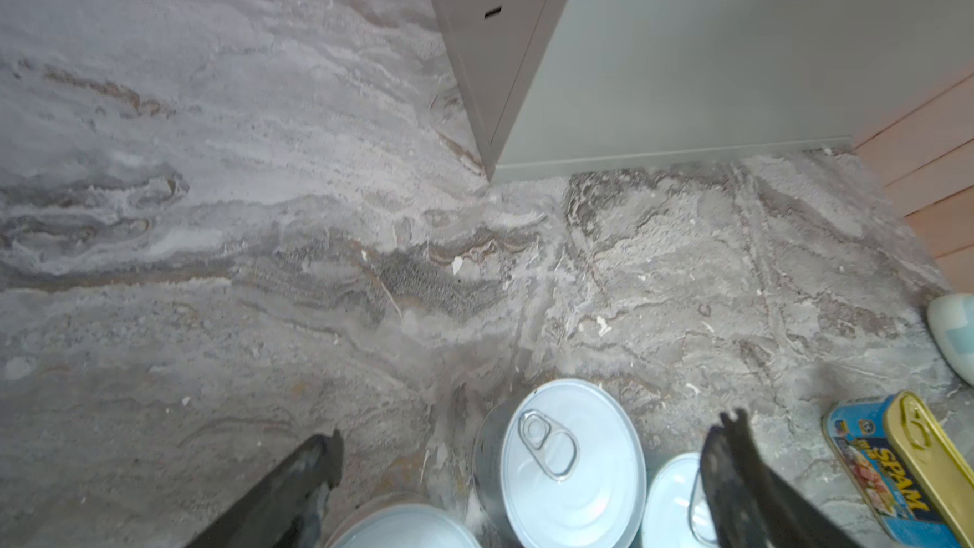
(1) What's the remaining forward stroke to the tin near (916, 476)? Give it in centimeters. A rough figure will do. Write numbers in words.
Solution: ten centimetres
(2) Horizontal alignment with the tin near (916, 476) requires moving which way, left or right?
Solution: right
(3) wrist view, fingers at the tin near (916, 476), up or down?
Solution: down
